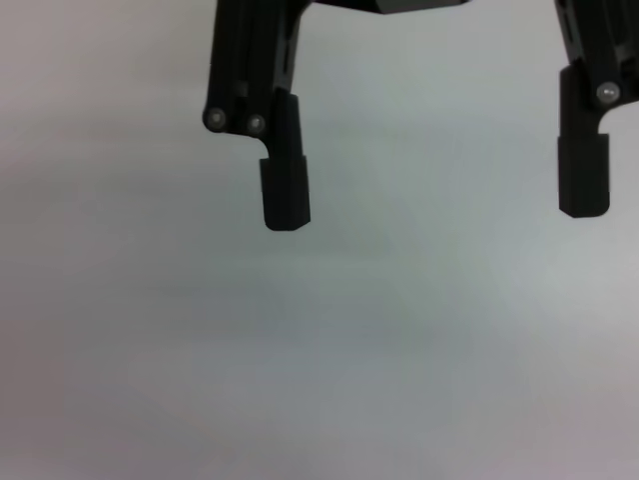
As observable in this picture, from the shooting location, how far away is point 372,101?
0.304 metres

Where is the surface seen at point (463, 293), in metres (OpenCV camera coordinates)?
(0.062, 0.020, 0.249)

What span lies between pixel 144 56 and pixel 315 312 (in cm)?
16.7

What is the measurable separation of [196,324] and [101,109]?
12.4 cm

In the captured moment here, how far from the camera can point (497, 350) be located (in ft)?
0.776

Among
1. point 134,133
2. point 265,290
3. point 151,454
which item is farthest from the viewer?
point 134,133

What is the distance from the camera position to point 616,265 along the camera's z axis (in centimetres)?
25.8

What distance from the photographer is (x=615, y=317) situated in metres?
0.246

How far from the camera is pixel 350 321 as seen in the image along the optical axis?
24.1 cm

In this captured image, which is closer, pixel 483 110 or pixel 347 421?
pixel 347 421

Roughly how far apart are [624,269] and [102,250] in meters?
0.218

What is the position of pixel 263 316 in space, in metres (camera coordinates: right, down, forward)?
(-0.020, 0.029, 0.241)

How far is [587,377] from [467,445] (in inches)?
2.17

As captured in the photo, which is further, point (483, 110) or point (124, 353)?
point (483, 110)

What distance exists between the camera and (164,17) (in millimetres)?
329

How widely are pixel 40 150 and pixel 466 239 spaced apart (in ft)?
0.639

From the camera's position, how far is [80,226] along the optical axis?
0.849 ft

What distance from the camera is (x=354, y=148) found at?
0.287 m

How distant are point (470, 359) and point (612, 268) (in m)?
0.077

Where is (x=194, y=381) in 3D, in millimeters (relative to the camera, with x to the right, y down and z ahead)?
(-44, 51, 226)

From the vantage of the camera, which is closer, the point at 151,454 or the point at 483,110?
the point at 151,454

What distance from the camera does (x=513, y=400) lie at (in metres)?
0.227

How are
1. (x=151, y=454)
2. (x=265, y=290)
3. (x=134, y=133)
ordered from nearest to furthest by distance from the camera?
(x=151, y=454) < (x=265, y=290) < (x=134, y=133)
